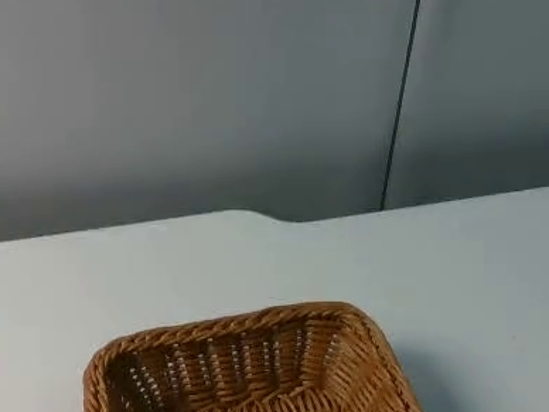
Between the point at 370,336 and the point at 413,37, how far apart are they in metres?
0.285

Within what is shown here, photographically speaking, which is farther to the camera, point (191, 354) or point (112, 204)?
point (112, 204)

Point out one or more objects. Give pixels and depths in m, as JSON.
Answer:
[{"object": "basket", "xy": [237, 326], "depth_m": 0.576}]

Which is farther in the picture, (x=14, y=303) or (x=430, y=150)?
(x=430, y=150)

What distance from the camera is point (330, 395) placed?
1.975ft

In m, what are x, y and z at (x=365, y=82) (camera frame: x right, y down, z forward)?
(0.078, -0.105, 0.757)

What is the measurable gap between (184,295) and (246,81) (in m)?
0.186

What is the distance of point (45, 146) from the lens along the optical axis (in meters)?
0.730

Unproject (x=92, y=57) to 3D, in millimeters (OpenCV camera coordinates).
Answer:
(-142, -116, 683)

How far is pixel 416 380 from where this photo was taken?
62.8 cm

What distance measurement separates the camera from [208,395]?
59.2 cm

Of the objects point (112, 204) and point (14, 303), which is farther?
point (112, 204)

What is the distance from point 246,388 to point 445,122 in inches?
13.43

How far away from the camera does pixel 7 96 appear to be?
2.264ft

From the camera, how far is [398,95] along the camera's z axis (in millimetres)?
777

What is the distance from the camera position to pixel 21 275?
695mm

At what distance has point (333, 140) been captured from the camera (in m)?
0.793

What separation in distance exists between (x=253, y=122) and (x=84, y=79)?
151 mm
